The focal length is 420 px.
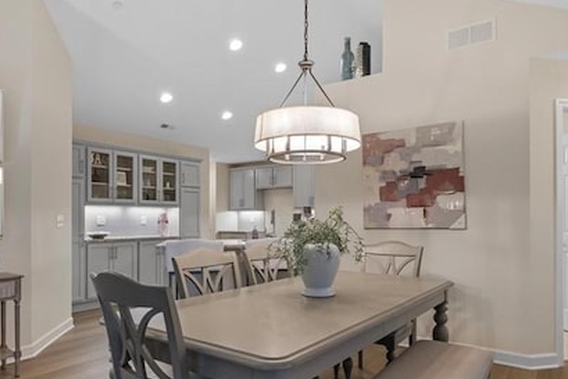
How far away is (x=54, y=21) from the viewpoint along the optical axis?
4.14m

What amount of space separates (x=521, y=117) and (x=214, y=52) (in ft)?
11.4

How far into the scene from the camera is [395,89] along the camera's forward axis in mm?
3835

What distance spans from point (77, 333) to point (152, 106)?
10.5 ft

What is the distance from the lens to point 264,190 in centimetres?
922

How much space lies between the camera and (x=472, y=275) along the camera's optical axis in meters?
3.37

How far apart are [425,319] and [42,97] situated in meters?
3.88

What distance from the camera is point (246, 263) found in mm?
2804

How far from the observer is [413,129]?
370 cm

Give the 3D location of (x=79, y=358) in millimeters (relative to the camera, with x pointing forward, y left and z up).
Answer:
(3434, 1694, -1410)

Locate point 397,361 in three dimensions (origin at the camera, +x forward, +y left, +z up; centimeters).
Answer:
(200, -55, -83)

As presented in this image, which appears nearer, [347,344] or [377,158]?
[347,344]

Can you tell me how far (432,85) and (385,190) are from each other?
38.2 inches

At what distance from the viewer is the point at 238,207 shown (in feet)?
30.7

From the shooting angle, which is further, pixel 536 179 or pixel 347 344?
pixel 536 179

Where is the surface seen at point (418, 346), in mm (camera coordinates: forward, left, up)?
(2220, -719, -840)

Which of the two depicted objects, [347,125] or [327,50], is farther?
[327,50]

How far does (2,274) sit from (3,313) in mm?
291

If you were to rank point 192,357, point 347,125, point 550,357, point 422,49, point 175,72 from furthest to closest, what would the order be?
point 175,72 > point 422,49 > point 550,357 > point 347,125 > point 192,357

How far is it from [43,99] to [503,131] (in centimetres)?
387

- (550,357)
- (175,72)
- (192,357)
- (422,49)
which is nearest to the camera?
(192,357)

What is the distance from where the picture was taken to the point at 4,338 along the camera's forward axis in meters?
3.20

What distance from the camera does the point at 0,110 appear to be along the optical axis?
3327 mm
